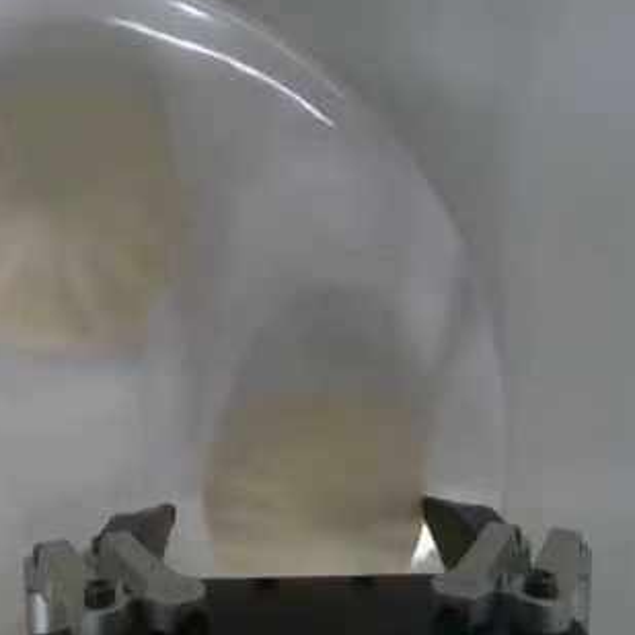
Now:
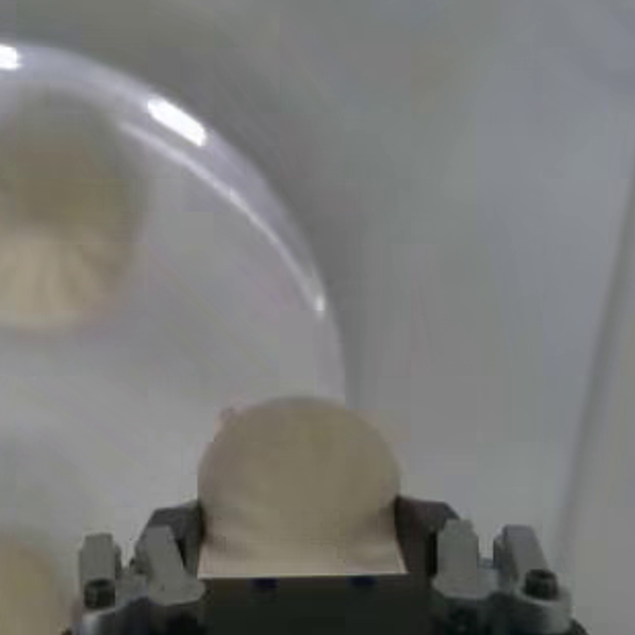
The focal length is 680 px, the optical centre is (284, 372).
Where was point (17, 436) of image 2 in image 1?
[69, 497]
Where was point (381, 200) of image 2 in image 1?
[518, 107]
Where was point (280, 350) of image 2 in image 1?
[407, 335]
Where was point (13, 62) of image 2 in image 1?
out of view
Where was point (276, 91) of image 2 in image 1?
out of view
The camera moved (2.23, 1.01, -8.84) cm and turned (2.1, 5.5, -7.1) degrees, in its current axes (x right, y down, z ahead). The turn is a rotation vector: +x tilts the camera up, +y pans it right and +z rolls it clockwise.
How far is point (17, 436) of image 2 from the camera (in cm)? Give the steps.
In image 1: (69, 497)
Lens distortion: small
Corrected for the turn = (69, 497) rotated by (-2.1, -5.5, 7.1) degrees = (-23, 495)
Parallax in y = 495 - 436 = 59 px
Pixels from centre = 495 - 372 = 123 px
Depth = (focal length · move down - pixels from centre · move ahead) / parallax = (680 · 1.01 - 123 · (-8.84)) / 59 = (686.8 - (-1087.32)) / 59 = 1774.12 / 59 = 30.1 cm
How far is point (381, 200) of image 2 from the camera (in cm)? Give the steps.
In image 1: (518, 107)
Lens distortion: small
Corrected for the turn = (518, 107) rotated by (-2.1, -5.5, 7.1) degrees = (473, 168)
Parallax in x = 473 - 381 = 92 px
Pixels from centre = 473 - 284 = 189 px
Depth = (focal length · move right - pixels from centre · move ahead) / parallax = (680 · 2.23 - 189 · (-8.84)) / 92 = (1516.4 - (-1670.76)) / 92 = 3187.16 / 92 = 34.6 cm
